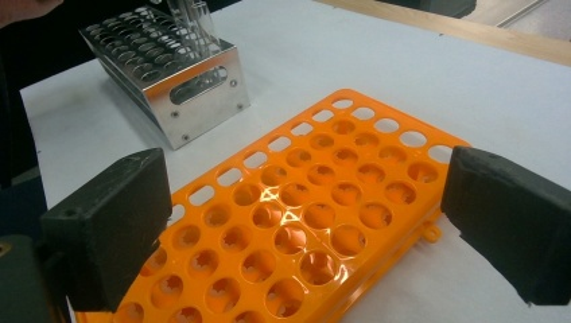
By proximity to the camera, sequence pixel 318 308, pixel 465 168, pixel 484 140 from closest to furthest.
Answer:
pixel 465 168
pixel 318 308
pixel 484 140

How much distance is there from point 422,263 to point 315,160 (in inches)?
3.81

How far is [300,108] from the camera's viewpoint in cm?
32.6

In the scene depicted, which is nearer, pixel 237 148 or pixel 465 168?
pixel 465 168

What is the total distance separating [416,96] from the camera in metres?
0.31

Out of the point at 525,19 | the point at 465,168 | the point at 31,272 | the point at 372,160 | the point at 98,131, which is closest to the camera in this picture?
the point at 31,272

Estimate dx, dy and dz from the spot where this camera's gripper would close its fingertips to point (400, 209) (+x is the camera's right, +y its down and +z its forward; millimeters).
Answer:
(57, 21, 53)

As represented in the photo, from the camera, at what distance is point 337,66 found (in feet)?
1.24

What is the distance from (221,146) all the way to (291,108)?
89 mm

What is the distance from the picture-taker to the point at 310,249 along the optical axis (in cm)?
15.8

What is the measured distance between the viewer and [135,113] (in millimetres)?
366

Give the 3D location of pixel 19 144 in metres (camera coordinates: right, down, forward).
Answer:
(-1.034, -0.064, 1.131)

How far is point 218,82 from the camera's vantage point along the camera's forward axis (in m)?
0.30

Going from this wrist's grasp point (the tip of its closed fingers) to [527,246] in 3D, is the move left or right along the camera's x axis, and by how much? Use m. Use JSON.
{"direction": "right", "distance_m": 0.044}

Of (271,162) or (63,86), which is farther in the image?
(63,86)

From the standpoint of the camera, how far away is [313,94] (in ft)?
1.12

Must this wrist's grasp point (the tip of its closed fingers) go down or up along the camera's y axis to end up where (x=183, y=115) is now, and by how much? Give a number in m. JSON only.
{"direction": "up", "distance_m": 0.053}

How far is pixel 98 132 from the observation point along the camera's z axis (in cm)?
35.0

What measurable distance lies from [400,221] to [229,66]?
0.738 ft

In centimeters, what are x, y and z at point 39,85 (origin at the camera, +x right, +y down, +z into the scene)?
(-38.9, -12.0, 46.0)

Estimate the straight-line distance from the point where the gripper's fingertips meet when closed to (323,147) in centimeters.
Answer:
10.6

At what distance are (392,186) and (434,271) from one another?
63 mm

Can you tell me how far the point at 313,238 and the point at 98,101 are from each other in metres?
0.38

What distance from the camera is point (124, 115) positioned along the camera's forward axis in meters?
0.37

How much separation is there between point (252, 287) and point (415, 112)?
237 millimetres

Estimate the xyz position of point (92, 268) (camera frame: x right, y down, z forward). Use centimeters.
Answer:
(-4.0, 2.2, 6.1)
